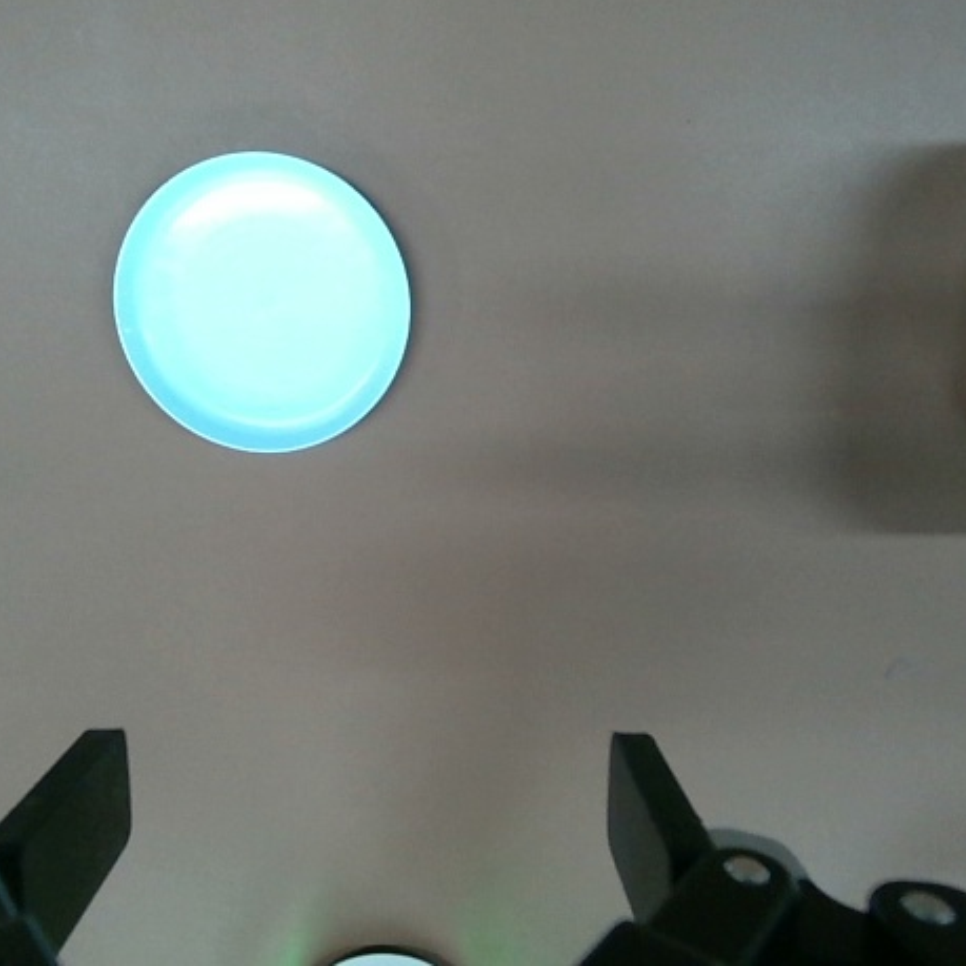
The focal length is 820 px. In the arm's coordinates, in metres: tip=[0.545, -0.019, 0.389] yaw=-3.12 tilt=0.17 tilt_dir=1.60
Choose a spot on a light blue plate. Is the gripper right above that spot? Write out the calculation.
Light blue plate: at (259, 280)
Where the gripper would land: (401, 412)
Gap right in the image ≈ -0.087 m
Gap up in the image ≈ 0.088 m
Image right, in the arm's axes = (cos(yaw), sin(yaw)) = (cos(-3.12), sin(-3.12)) = (-1.000, -0.022)
Image up, in the arm's axes = (-sin(yaw), cos(yaw)) = (0.022, -1.000)
Move = gap right · image right + gap up · image up = -0.087 · (-1.000, -0.022) + 0.088 · (0.022, -1.000) = (0.089, -0.086) m
New position = tip + move = (0.545, -0.019) + (0.089, -0.086) = (0.634, -0.105) m
Length of the move = √(0.089² + (-0.086)²) = 0.124 m
Lined up (within 0.02 m)? 0.124 ≥ 0.02, so no
